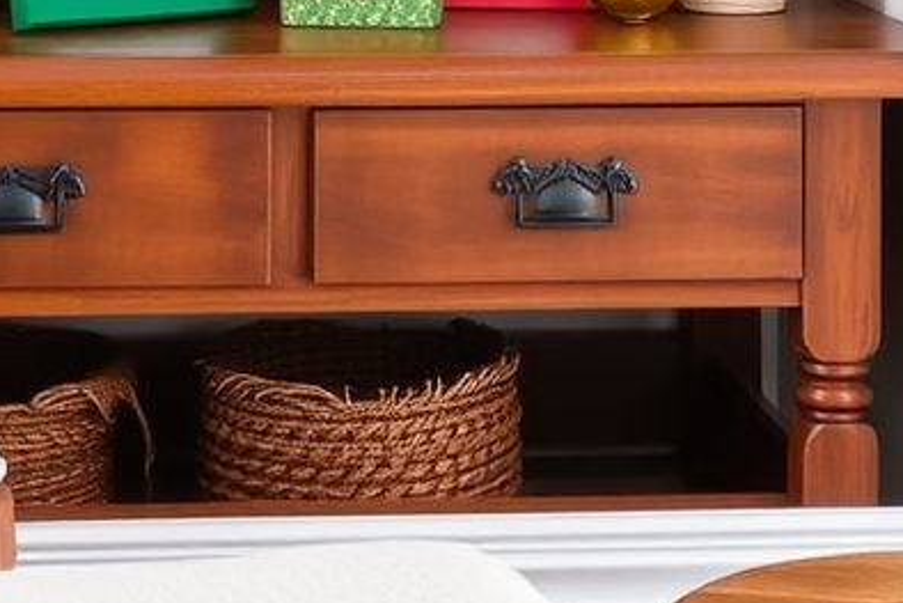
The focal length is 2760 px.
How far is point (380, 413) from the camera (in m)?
2.096
